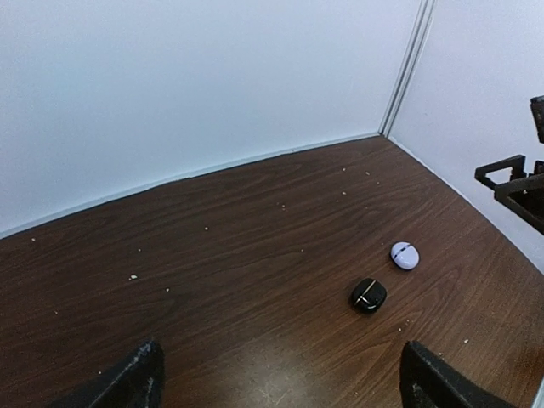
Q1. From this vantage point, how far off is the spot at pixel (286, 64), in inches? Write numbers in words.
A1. twenty inches

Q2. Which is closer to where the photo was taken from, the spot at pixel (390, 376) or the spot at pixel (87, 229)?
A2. the spot at pixel (390, 376)

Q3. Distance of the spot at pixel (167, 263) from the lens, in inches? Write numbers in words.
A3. fifteen inches

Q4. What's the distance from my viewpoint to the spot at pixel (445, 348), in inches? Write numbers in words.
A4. thirteen inches

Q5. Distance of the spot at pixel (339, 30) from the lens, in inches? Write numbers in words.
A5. twenty inches

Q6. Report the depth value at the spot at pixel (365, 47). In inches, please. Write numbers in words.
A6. twenty-three inches

